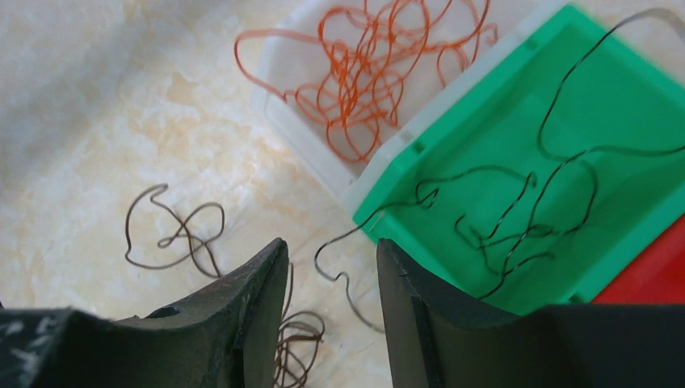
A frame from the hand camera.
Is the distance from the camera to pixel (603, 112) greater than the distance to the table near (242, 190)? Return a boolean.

False

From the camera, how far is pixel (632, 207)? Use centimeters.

Roughly 19.5 cm.

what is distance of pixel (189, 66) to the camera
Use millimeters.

Roughly 326 mm.

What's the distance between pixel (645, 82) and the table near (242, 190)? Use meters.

Roughly 0.278 m.

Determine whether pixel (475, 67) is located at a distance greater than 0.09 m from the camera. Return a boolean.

True

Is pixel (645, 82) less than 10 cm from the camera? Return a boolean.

False

